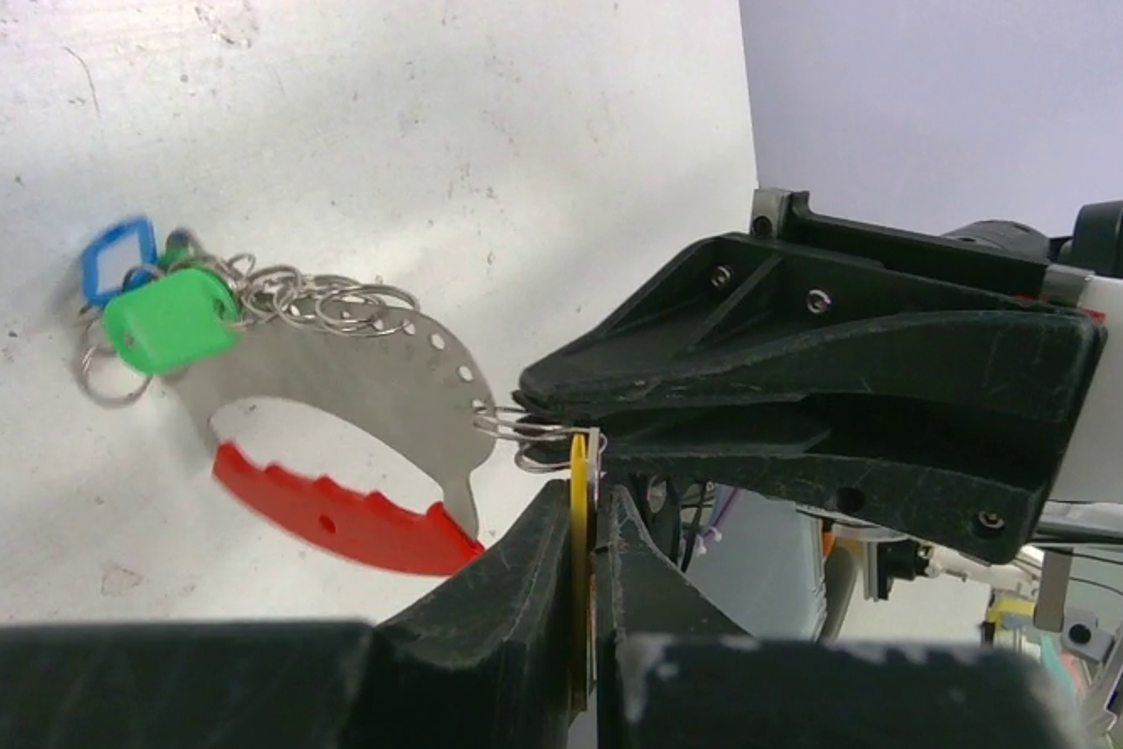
Suppose the picture is rotated 270 degrees counterclockwise. Is the green tag at pixel [169, 319] then in the top or bottom half? Format: JSON
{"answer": "top"}

If you covered the half of the photo that does show the blue tag at pixel [120, 252], which half would stay visible, left or right? Format: JSON
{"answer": "right"}

